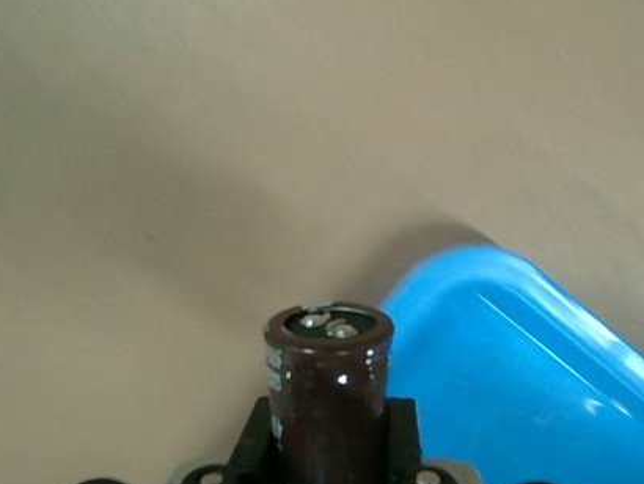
estimated depth of the spot at [346, 357] (millimeters)	130
camera-to-capacitor at [332, 445] distance (millimeters)	135
straight-line distance the capacitor at [332, 445] to the spot at [464, 123] (millimeters)	164
front-most of the spot at [541, 272], the spot at [608, 451]	spot at [541, 272]
straight-line distance the spot at [346, 357] to the spot at [541, 272] (millimeters)	128
